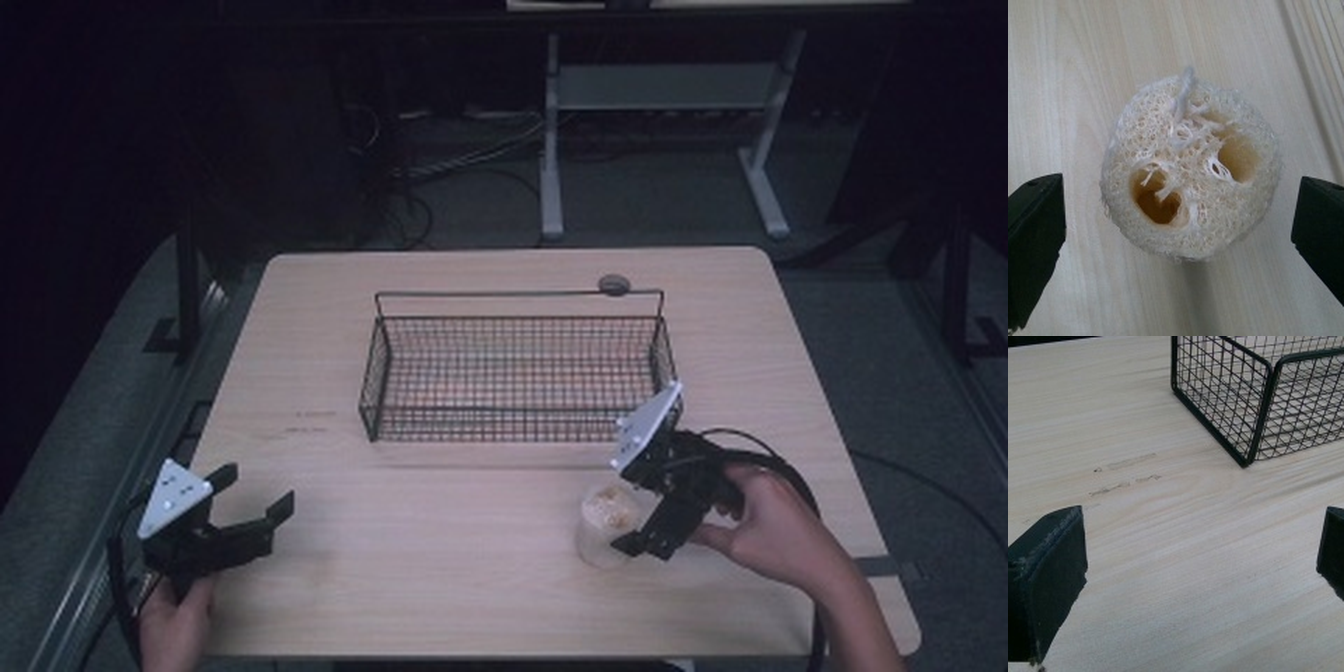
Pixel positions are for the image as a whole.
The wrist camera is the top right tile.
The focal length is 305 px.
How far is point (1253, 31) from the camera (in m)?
0.190
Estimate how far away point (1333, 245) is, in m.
0.080
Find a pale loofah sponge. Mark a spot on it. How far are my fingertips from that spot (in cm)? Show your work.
Where the fingertips would meet: at (1172, 191), depth ≈ 11.2 cm
Pale loofah sponge: at (1189, 168), depth ≈ 10.0 cm
Ahead = object depth − fingertip depth = 10.0 − 11.2 = -1.2 cm
Right of the fingertips ≈ 0.5 cm
Down from the fingertips ≈ -0.8 cm
Straight-line distance = √(ahead² + right² + down²) = √((-1.2)² + 0.5² + (-0.8)²) = 1.5 cm
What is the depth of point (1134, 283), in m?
0.171
